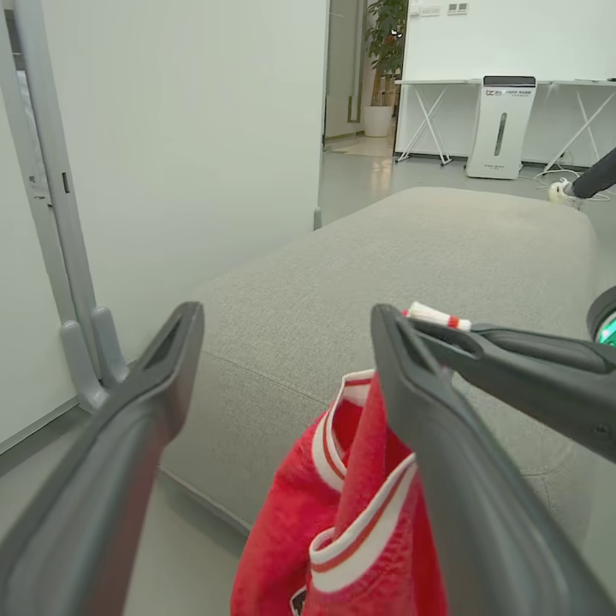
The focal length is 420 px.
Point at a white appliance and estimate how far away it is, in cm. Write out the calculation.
Position in the image: (507, 92)
Edge pixels: (475, 122), (525, 131)
Size in pixels = sqrt((525 - 475)**2 + (131 - 122)**2) = 51 px
Actual size ~ 34.5 cm
Depth = focal length * actual size / size in pixels = 420 * 34.5 / 51 = 284.1 cm
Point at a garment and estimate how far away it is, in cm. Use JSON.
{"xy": [340, 557], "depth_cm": 11.9}
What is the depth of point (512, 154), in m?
3.024
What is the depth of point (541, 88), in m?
3.034
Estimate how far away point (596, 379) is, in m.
0.129
